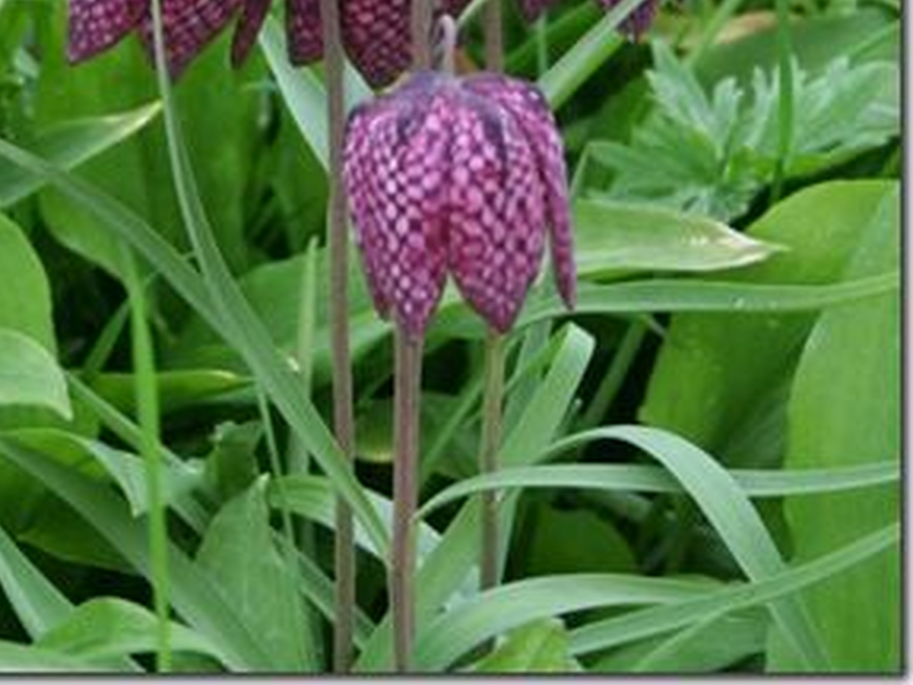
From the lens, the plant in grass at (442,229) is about fifty-eight centimetres away.
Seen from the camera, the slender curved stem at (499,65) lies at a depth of sixty-four centimetres.
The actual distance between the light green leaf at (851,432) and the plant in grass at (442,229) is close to eleven centimetres.
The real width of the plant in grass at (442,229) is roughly three centimetres.
